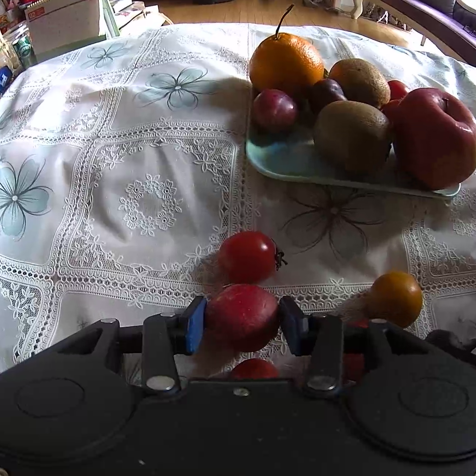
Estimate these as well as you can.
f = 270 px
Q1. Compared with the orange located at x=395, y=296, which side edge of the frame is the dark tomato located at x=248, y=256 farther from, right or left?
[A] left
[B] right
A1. B

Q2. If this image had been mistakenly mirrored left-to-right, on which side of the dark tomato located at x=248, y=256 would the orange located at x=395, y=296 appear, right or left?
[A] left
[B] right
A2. A

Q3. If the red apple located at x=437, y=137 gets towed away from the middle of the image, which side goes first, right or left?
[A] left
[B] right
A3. B

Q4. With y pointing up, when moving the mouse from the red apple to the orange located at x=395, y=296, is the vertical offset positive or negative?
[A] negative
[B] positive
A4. A

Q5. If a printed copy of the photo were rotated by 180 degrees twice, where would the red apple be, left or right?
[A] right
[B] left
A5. A

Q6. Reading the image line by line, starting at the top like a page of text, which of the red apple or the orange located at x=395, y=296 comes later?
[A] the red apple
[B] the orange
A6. B

